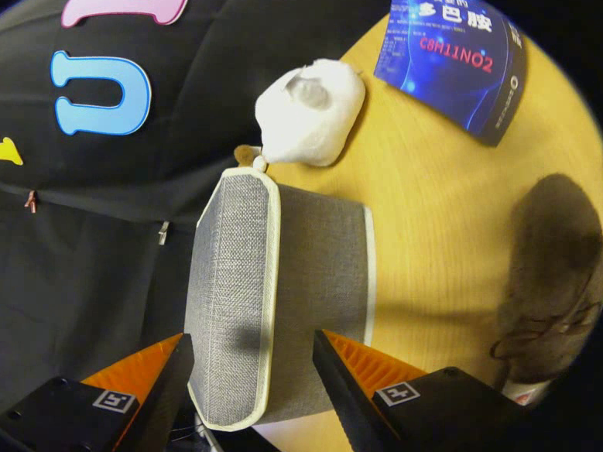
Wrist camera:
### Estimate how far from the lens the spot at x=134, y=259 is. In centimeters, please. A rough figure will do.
89 centimeters.

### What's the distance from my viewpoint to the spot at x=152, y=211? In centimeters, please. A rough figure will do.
92 centimeters.

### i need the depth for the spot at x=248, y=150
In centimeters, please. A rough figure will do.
58 centimeters.

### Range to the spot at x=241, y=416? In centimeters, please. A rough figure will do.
14 centimeters.

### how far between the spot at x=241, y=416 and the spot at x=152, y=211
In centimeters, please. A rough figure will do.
100 centimeters.

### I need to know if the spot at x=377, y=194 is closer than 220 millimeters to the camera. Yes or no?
No.

